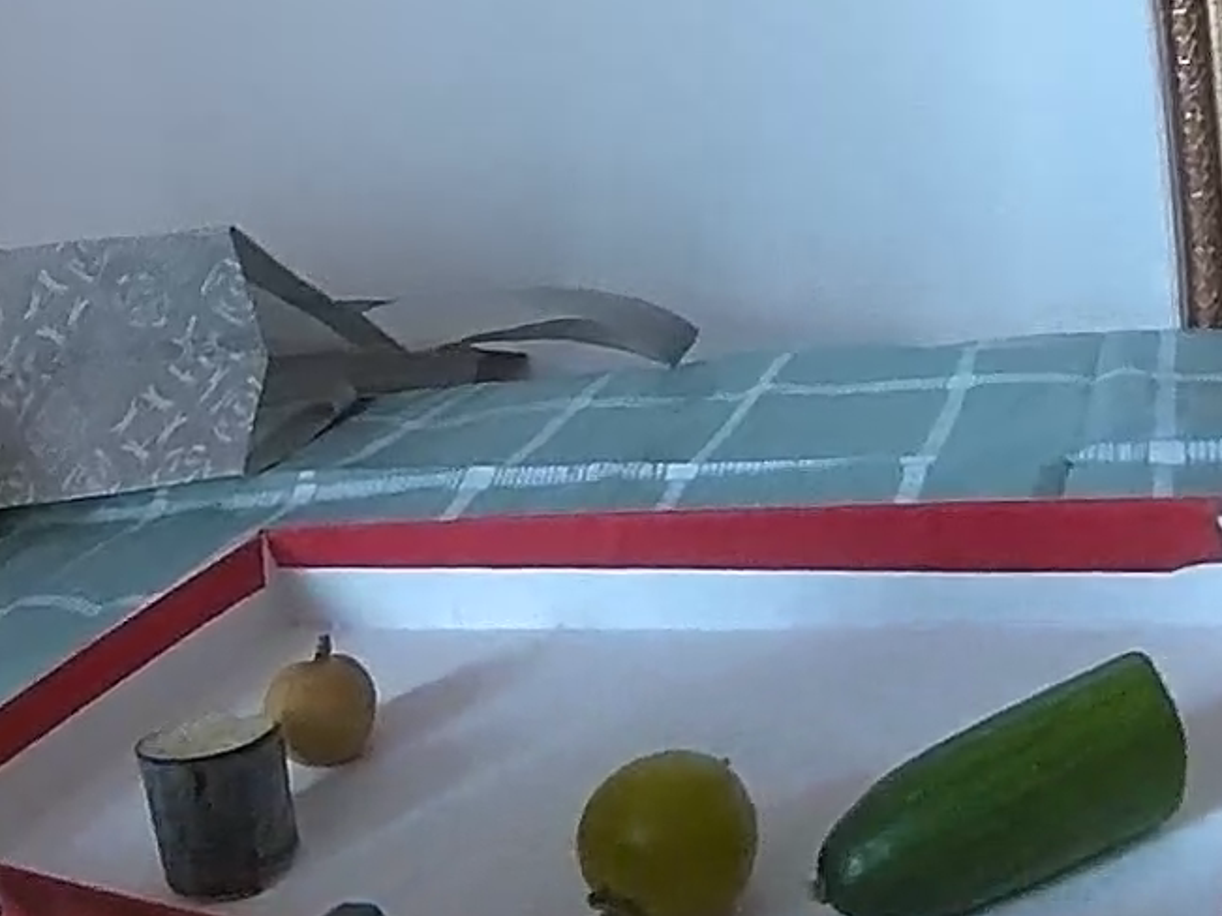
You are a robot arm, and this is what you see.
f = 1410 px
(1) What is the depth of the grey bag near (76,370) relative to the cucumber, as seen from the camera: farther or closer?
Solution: farther
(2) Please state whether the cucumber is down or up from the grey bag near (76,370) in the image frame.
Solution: down
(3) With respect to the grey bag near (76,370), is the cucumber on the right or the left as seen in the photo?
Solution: right
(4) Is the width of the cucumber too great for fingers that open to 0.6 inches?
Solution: Yes
